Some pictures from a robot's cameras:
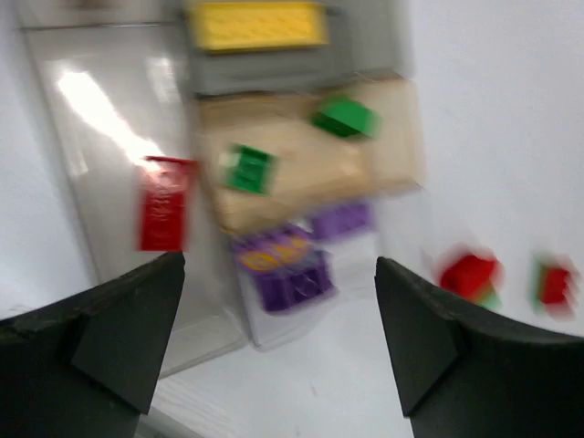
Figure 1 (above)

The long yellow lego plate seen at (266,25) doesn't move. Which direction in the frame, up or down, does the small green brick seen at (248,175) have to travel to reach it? Up
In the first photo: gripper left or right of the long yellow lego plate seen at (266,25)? Right
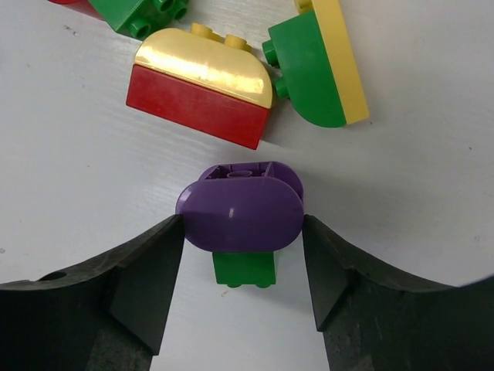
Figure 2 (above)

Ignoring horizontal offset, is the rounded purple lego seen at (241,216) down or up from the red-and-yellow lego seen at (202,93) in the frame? Down
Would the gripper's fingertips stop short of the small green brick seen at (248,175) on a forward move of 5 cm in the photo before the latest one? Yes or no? Yes
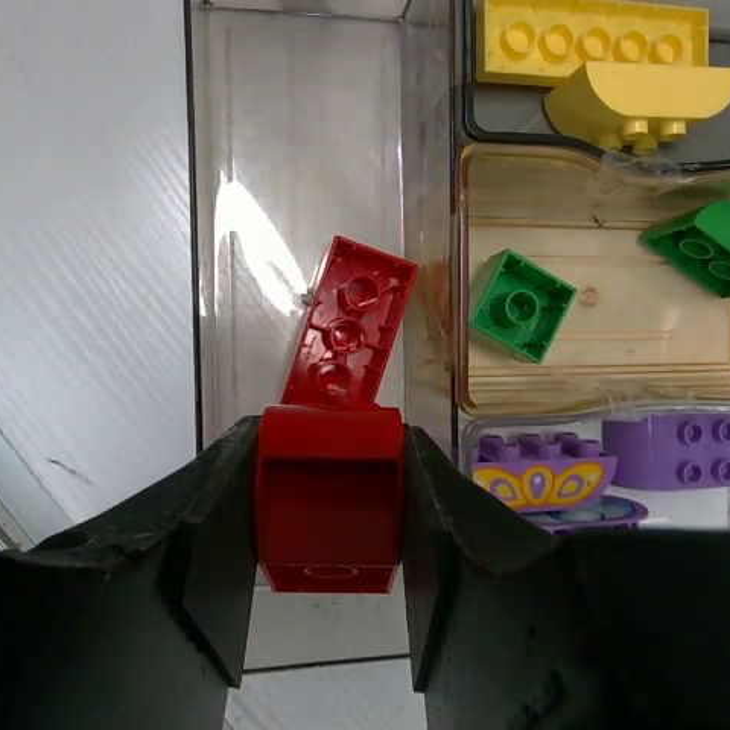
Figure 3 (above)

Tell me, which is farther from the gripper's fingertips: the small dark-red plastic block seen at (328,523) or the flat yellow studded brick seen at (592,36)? The flat yellow studded brick
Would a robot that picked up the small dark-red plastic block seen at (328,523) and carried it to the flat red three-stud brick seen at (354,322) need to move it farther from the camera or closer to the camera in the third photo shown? Farther
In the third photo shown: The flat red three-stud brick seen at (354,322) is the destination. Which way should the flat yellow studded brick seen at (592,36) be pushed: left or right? Left
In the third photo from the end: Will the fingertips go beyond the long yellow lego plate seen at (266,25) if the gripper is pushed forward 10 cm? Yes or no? No
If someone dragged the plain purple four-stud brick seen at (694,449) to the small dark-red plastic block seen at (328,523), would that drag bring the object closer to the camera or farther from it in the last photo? Closer
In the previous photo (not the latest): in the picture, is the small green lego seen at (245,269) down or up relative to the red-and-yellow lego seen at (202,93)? Down
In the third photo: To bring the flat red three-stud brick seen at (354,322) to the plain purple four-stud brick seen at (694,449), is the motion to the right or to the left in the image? Right
